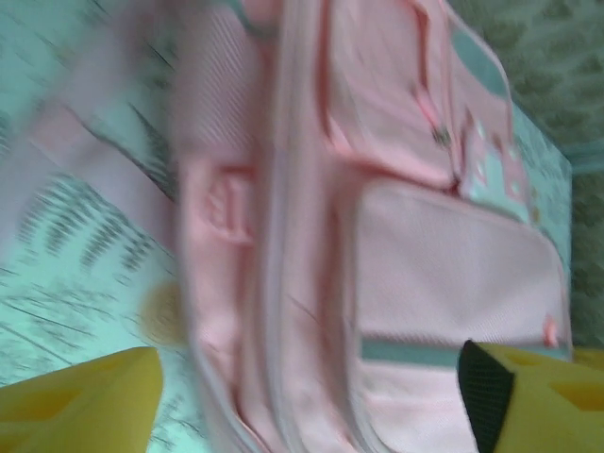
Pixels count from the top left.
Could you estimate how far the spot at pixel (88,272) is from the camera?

20.1 cm.

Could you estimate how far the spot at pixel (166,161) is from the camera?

23.2 cm.

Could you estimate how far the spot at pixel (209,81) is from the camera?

17.8 cm.

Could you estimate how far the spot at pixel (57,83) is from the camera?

19.7 cm.

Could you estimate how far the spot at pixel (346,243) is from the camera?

18.8 cm.

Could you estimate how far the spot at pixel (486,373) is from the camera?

8.1 cm.

